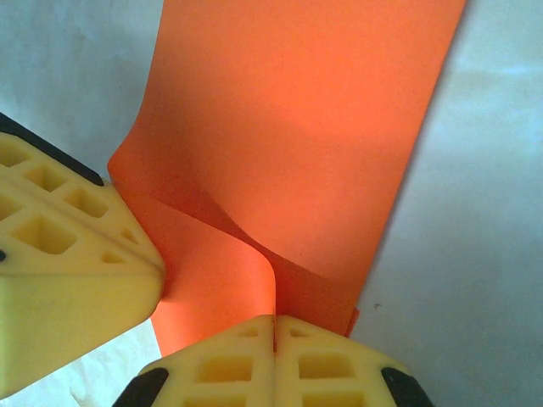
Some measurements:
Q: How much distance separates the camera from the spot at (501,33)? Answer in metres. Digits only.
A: 0.067
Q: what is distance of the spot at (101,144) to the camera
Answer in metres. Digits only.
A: 0.138
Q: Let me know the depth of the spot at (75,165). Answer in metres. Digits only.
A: 0.099
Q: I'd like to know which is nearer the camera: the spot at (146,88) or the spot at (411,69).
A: spot at (411,69)
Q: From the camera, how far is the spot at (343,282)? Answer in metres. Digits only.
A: 0.084
